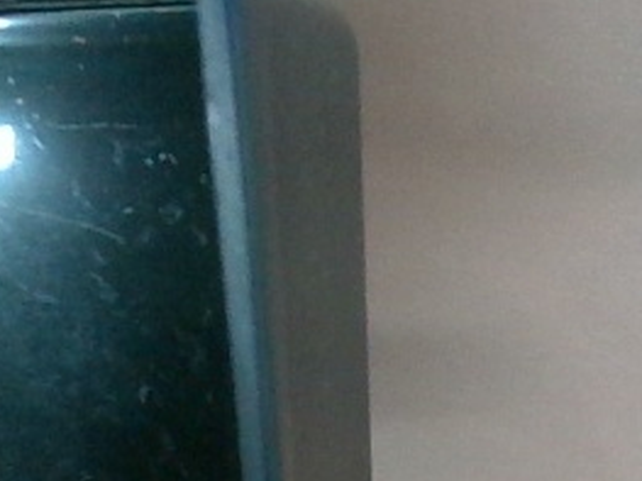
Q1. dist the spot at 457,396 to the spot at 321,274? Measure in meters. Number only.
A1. 0.188

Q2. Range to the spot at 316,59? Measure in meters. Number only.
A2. 0.143

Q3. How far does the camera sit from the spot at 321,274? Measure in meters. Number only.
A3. 0.136

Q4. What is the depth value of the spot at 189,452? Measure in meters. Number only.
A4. 0.213

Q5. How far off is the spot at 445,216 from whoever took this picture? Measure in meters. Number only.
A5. 0.294

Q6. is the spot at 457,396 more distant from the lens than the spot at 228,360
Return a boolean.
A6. true

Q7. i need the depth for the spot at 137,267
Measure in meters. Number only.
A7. 0.206

